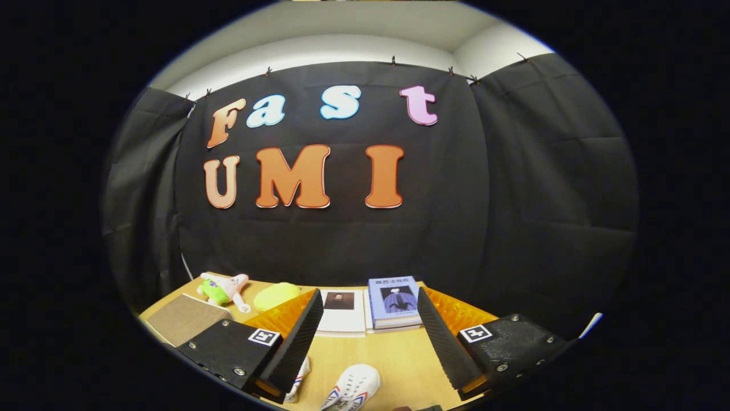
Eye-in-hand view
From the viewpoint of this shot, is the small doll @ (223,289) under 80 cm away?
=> Yes.
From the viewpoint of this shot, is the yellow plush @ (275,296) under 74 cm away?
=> Yes.
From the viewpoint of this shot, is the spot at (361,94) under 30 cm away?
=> No.
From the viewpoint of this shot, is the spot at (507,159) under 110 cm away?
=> Yes.
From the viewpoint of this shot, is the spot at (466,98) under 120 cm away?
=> Yes.
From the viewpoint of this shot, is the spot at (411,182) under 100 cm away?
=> Yes.
